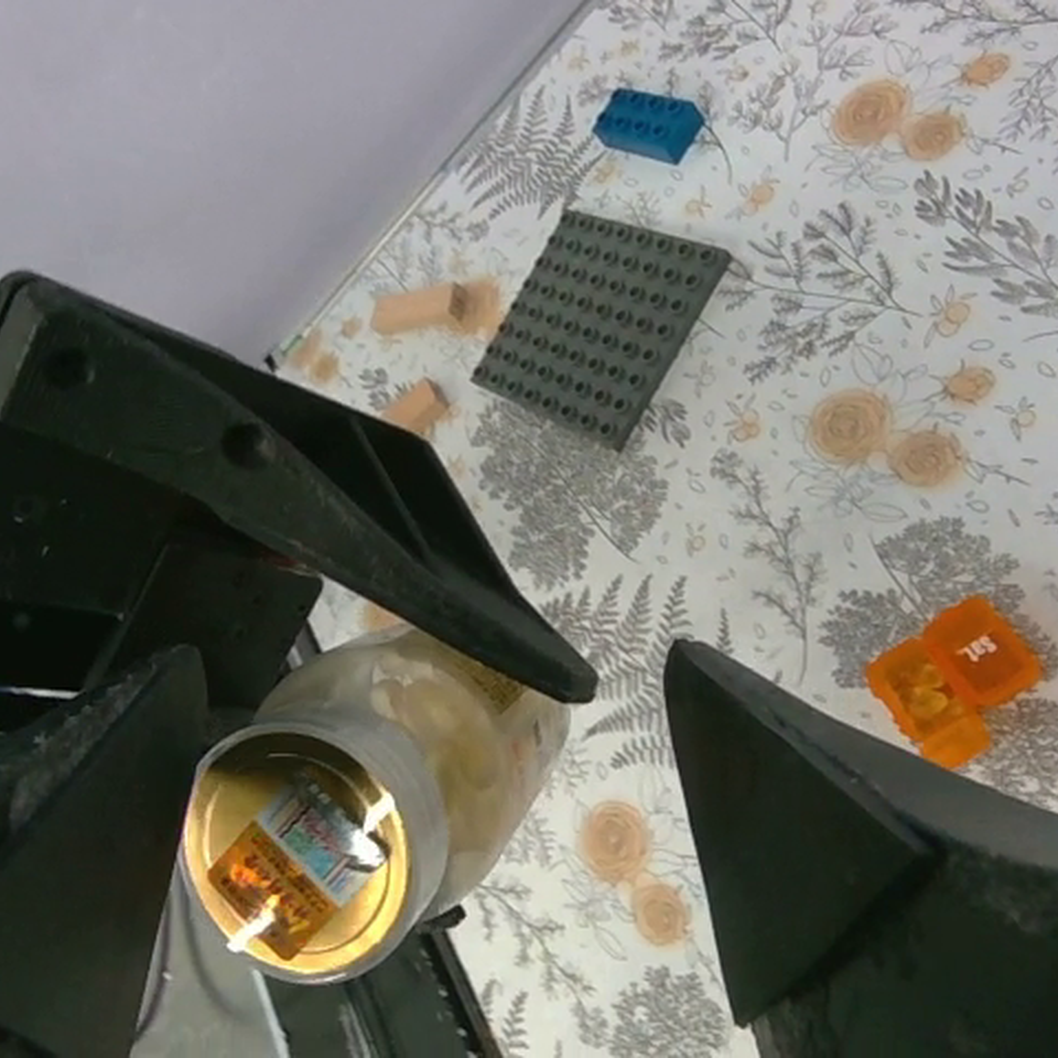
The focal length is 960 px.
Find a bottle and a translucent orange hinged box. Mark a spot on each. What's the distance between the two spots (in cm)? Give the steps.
Bottle: at (362, 799), depth ~ 13.8 cm
Translucent orange hinged box: at (957, 671), depth ~ 38.9 cm
Gap across the image ~ 22.4 cm
Depth gap = 38.9 - 13.8 = 25.1 cm
Distance = sqrt(gap across the image**2 + depth gap**2) = sqrt(22.4**2 + 25.1**2) = 33.6 cm
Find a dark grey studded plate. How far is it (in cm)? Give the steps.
Location: (620, 285)
Edge pixels: (546, 417), (650, 231)
Size in pixels = sqrt((650 - 546)**2 + (417 - 231)**2) = 213 px
True size ~ 12.8 cm
Depth = focal length * true size / size in pixels = 960 * 12.8 / 213 = 57.7 cm
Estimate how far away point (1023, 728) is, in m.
0.388
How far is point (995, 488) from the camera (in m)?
0.421
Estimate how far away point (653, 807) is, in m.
0.476
